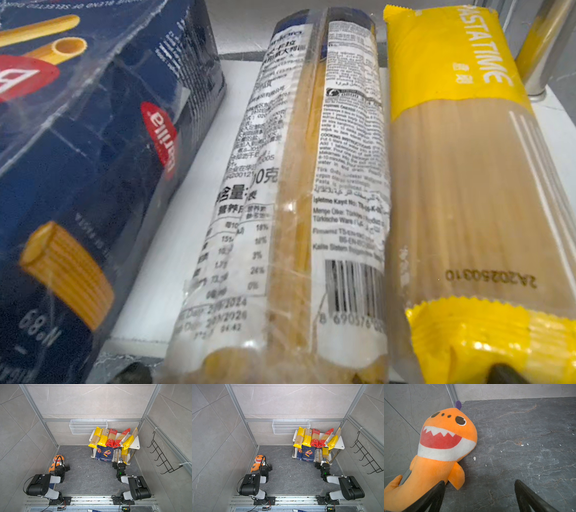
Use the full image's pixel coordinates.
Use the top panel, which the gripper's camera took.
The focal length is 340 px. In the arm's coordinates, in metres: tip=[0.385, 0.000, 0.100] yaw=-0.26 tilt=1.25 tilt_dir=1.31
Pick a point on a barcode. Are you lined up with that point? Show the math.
Barcode: pixel (353, 288)
Where the gripper would land if lowered straight down: (318, 378)
Offset right in the image ≈ 0.012 m
Offset up in the image ≈ 0.023 m
Image right, in the arm's axes = (cos(yaw), sin(yaw)) = (cos(-0.26), sin(-0.26)) = (0.966, -0.257)
Image up, in the arm's axes = (-sin(yaw), cos(yaw)) = (0.257, 0.966)
Move = offset right × image right + offset up × image up = 0.012 × (0.966, -0.257) + 0.023 × (0.257, 0.966) = (0.018, 0.019) m
New position = tip + move = (0.385, 0.000) + (0.018, 0.019) = (0.403, 0.019) m
Length of the move = √(0.018² + 0.019²) = 0.026 m
Lined up (within 0.02 m)? 0.026 ≥ 0.02, so no
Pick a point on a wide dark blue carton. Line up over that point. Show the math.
Wide dark blue carton: pixel (3, 152)
Where the gripper would land if lowered straight down: (318, 378)
Offset right in the image ≈ -0.090 m
Offset up in the image ≈ 0.044 m
Image right, in the arm's axes = (cos(yaw), sin(yaw)) = (cos(-0.26), sin(-0.26)) = (0.966, -0.257)
Image up, in the arm's axes = (-sin(yaw), cos(yaw)) = (0.257, 0.966)
Move = offset right × image right + offset up × image up = -0.090 × (0.966, -0.257) + 0.044 × (0.257, 0.966) = (-0.076, 0.066) m
New position = tip + move = (0.385, 0.000) + (-0.076, 0.066) = (0.309, 0.066) m
Length of the move = √((-0.076)² + 0.066²) = 0.101 m
Lined up already (within 0.02 m)? 0.101 ≥ 0.02, so no
